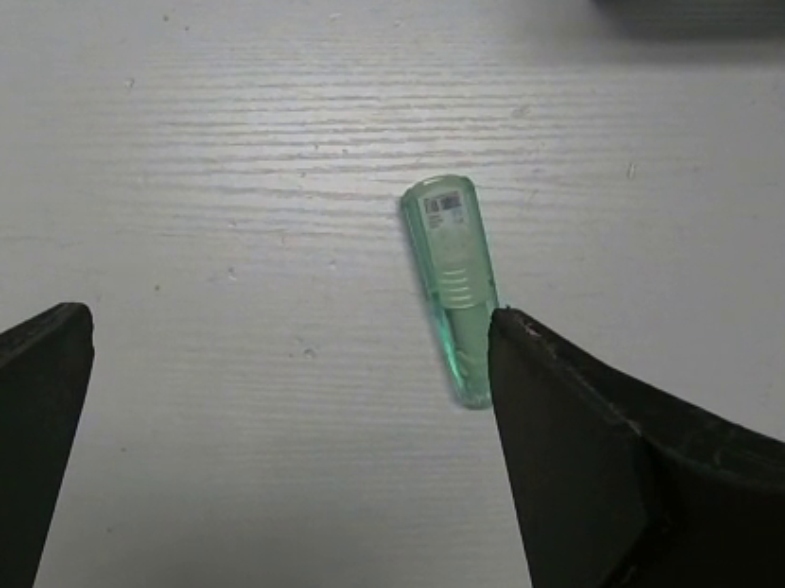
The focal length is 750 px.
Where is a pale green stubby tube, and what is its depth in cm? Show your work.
Position in the image: (443, 214)
Endpoints: (433, 178), (489, 404)
Size in the image = √((489 − 433)² + (404 − 178)²) = 233 px
Physical size ≈ 8.5 cm
Distance = focal length × physical size ÷ size in the image = 750 × 8.5 ÷ 233 = 27.4 cm
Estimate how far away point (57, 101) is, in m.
0.29
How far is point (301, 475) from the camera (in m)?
0.27
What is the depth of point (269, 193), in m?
0.28
